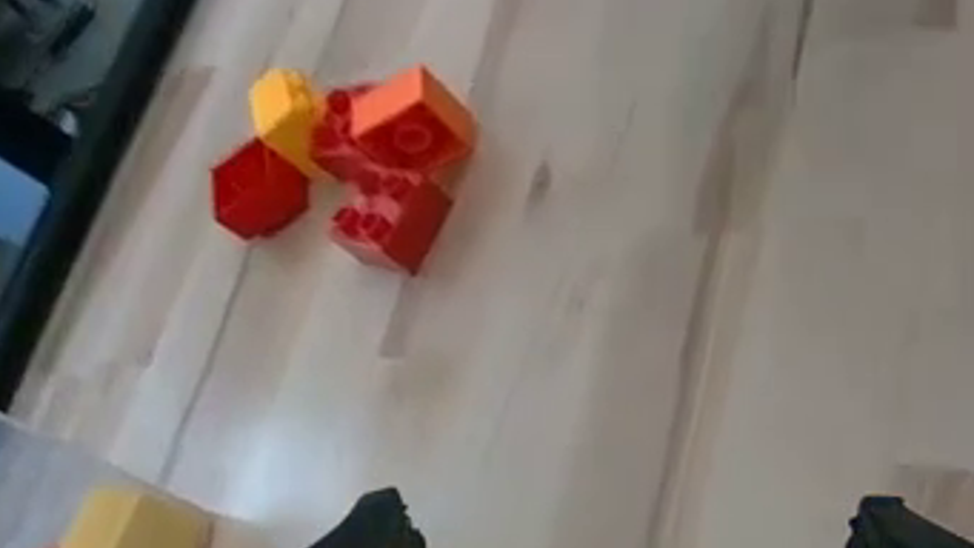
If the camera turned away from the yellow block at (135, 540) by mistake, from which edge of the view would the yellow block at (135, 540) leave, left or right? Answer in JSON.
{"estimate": "left"}
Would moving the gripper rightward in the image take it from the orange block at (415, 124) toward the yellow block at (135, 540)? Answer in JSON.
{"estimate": "no"}
